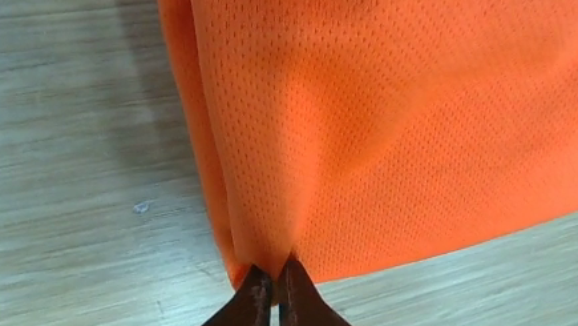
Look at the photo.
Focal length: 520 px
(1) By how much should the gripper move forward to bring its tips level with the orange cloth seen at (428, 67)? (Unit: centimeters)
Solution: 1.9 centimetres
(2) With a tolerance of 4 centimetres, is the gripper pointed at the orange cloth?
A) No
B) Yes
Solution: A)
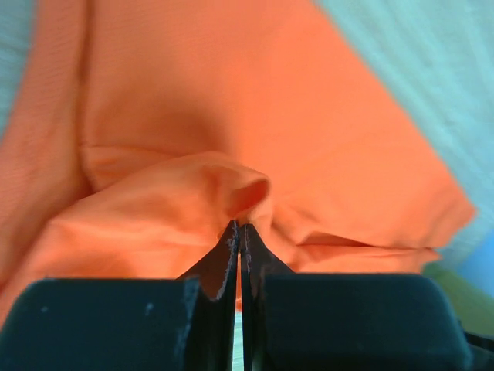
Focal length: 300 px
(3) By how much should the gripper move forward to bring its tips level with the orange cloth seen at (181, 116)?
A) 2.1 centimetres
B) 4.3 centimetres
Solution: B)
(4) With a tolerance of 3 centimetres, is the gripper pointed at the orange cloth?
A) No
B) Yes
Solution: A)
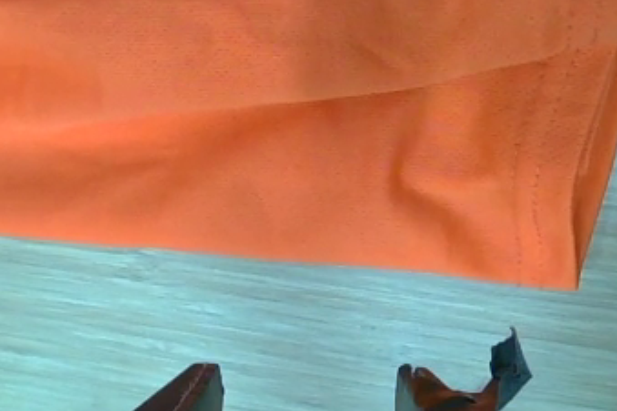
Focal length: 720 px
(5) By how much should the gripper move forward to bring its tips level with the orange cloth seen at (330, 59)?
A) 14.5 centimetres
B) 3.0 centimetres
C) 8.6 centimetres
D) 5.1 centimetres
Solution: C)
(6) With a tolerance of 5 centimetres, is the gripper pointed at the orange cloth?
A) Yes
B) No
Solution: A)
